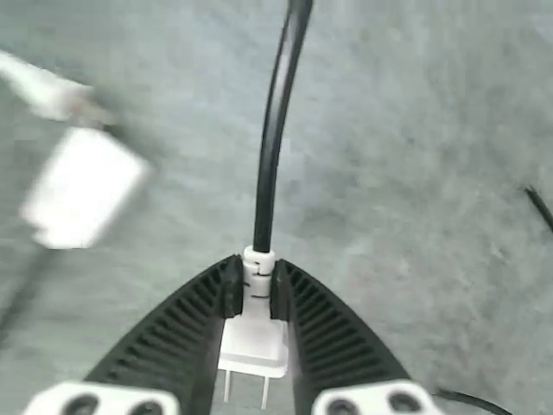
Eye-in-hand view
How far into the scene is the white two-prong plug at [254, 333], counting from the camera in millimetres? 136 millimetres
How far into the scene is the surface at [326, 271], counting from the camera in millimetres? 217 millimetres
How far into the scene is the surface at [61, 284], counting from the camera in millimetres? 212 millimetres
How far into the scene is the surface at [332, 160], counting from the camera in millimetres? 205 millimetres
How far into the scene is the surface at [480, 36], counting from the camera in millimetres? 197 millimetres
